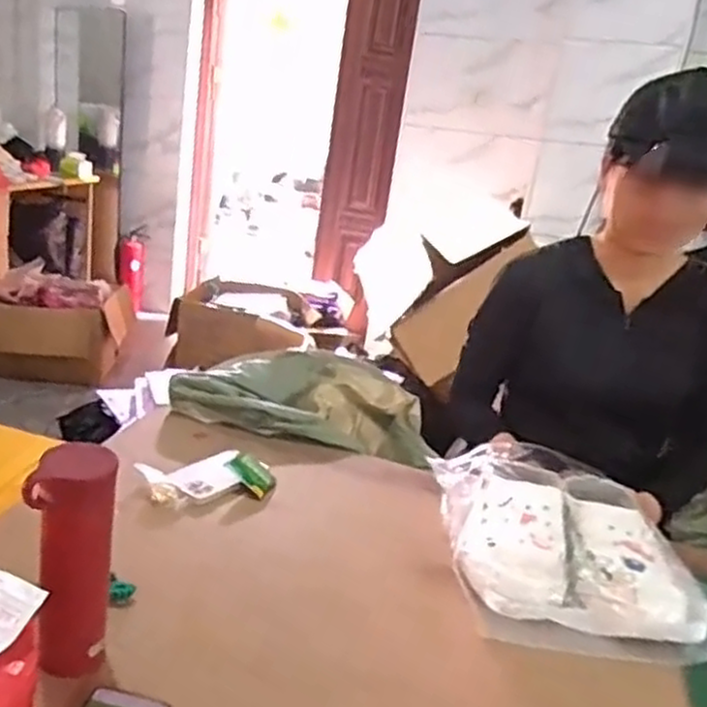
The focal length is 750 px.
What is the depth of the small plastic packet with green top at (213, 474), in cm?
106.7
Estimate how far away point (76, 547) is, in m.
0.644
